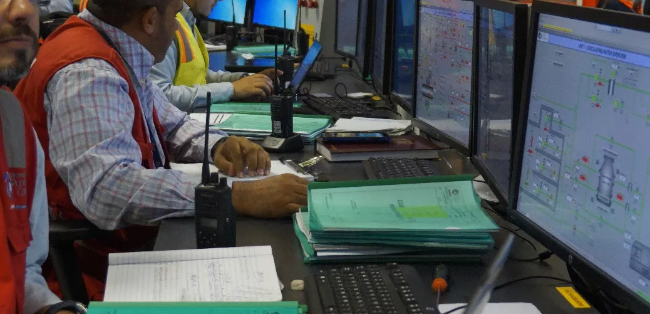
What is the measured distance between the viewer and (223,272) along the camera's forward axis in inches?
54.8

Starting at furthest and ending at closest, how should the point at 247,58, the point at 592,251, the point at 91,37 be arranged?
1. the point at 247,58
2. the point at 91,37
3. the point at 592,251

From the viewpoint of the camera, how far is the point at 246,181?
1836 mm

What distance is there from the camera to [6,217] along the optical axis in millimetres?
1313

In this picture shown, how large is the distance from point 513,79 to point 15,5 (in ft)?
2.75

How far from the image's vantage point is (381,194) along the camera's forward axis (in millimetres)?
1612

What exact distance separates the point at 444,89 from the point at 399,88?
57 cm

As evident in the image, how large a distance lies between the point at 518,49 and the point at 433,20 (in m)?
0.76

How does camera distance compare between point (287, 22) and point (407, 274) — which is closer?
point (407, 274)

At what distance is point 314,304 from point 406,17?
1499 millimetres

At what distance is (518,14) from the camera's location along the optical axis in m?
1.48

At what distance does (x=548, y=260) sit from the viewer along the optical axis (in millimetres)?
1493

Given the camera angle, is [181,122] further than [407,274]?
Yes

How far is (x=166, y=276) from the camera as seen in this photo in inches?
53.8

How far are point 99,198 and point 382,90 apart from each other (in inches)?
56.2

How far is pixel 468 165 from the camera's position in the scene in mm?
2184

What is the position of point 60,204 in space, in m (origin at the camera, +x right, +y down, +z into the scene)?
(-0.63, 0.11, 2.00)

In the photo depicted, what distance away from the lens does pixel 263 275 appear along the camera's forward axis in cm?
138

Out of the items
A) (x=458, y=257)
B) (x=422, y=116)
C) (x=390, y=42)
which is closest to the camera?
(x=458, y=257)

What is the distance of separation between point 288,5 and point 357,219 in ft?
10.8

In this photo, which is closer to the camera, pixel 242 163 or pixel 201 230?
pixel 201 230

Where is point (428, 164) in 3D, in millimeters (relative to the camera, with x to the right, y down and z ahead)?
(252, 18, 2106)

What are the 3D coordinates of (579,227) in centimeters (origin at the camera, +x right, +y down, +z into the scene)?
(35, 10, 121)
